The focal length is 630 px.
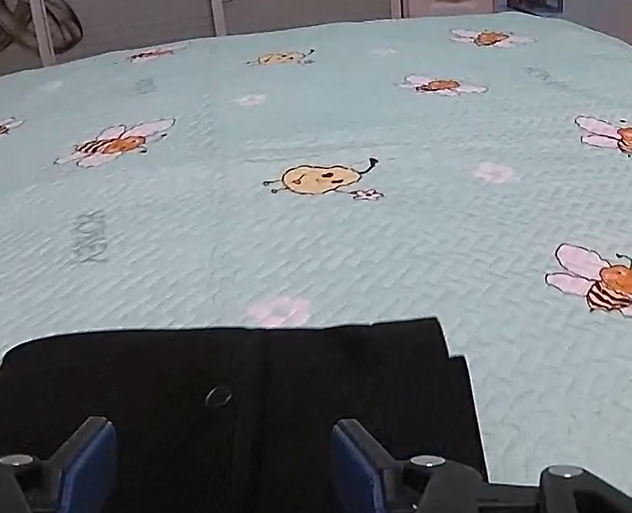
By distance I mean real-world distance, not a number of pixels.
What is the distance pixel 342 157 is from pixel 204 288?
294 mm

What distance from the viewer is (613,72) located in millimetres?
1011

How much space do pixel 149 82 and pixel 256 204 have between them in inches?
22.55

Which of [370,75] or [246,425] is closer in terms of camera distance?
[246,425]

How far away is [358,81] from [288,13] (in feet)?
4.398

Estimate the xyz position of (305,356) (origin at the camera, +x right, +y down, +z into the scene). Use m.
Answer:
(-0.005, 0.053, 0.332)

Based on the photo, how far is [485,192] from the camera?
2.146ft

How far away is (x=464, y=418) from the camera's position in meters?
0.282

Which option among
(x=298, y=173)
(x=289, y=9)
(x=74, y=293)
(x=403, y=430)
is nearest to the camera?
(x=403, y=430)

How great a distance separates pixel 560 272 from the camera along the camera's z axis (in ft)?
1.704

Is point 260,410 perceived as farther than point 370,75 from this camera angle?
No

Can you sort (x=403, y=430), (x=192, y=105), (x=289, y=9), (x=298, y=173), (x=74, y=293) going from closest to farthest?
1. (x=403, y=430)
2. (x=74, y=293)
3. (x=298, y=173)
4. (x=192, y=105)
5. (x=289, y=9)

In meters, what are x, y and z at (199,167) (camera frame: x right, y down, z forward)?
(-0.138, -0.107, 0.740)

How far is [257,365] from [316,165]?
17.22 inches

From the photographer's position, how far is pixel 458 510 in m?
0.079

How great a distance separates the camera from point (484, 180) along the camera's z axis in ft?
2.228

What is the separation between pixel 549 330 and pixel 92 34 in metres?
2.128

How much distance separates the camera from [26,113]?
1.026m

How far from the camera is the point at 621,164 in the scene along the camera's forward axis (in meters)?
0.703

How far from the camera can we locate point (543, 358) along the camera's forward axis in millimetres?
427

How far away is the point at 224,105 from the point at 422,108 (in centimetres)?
30.3

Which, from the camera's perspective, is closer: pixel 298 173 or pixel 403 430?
pixel 403 430

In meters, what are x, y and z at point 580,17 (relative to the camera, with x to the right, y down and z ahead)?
(1.333, -1.176, 2.753)
